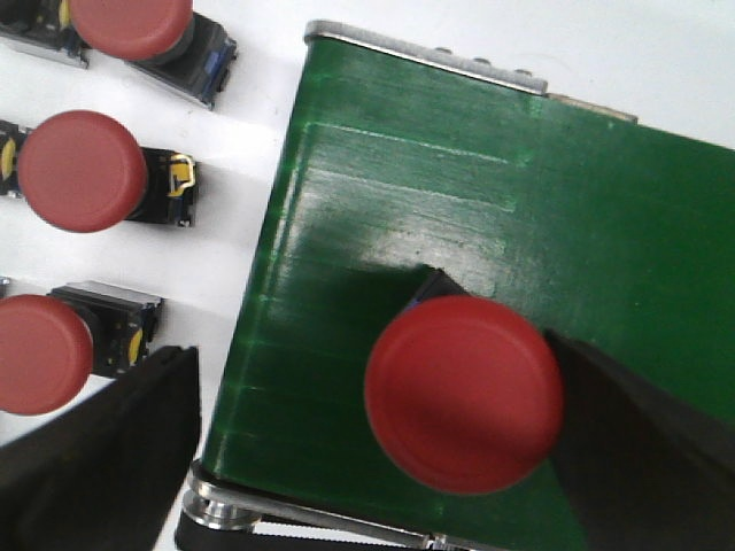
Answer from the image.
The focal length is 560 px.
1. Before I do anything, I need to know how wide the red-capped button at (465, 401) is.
1.5 inches.
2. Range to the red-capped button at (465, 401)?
4.2 inches.
